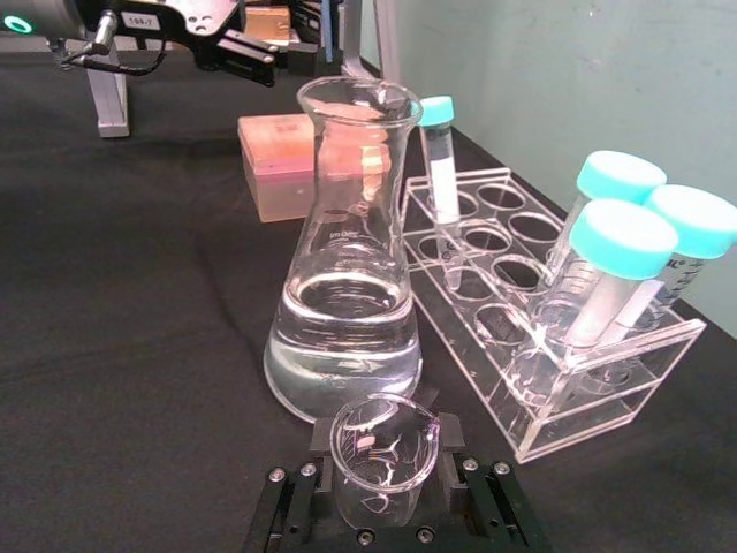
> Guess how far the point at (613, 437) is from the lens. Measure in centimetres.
23.6 cm
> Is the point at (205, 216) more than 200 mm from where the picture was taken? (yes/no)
Yes
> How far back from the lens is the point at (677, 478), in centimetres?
22.1 cm
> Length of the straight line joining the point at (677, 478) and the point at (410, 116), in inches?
8.6 in
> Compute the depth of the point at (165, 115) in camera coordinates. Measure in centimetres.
49.3 cm
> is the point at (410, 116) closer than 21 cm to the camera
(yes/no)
Yes
